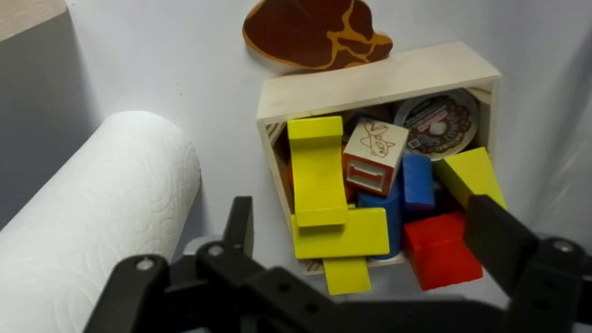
The depth of the point at <457, 275> is 251 millimetres.
The z-distance from the camera to the point at <166, 31> is 252 millimetres.
The image puts the point at <39, 180> at a depth of 323 millimetres.
Checking the point at <318, 322> against the point at <390, 31>, the one with less depth is the point at <318, 322>.
From where the picture was taken, the point at <258, 30> is about 241 millimetres away.
The z-distance from the camera to the point at <551, 156> is 300 millimetres.
